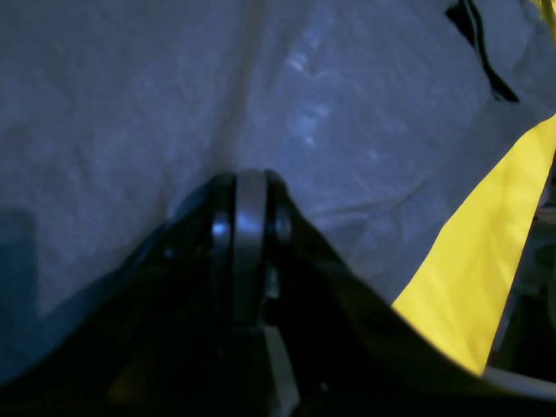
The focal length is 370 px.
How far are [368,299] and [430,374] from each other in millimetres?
18

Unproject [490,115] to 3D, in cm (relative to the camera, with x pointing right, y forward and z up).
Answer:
(14.5, 26.8, 6.4)

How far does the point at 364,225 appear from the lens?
0.17 meters

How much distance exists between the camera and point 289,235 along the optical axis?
9.2 cm

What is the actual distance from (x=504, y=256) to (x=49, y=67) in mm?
330

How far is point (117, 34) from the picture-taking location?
4.05 inches

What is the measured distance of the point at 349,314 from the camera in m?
0.07

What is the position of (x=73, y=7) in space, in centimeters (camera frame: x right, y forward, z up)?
(-5.5, 9.5, 5.4)

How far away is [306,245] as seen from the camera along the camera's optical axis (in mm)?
89

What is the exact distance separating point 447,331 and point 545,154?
0.893ft

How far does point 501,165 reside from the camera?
0.32 metres

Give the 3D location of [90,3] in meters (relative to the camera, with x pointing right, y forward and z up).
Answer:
(-0.052, 0.098, 0.057)

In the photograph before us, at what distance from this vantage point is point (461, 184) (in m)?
0.23

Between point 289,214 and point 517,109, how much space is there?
28.0 centimetres

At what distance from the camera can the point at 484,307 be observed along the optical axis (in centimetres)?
27.5

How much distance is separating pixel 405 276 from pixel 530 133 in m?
0.27

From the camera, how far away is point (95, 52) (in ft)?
0.32
